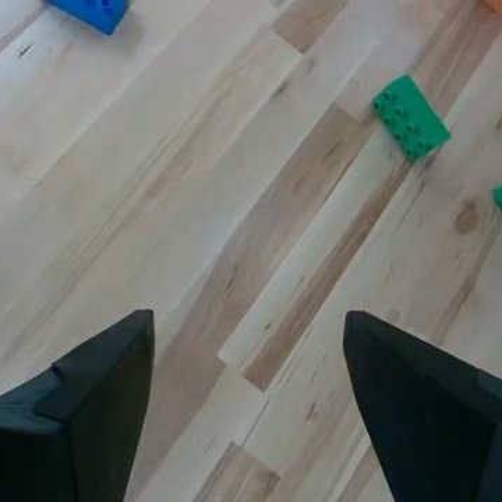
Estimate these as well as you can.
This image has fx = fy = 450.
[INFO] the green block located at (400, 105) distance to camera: 363 mm
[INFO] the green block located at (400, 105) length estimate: 62 mm
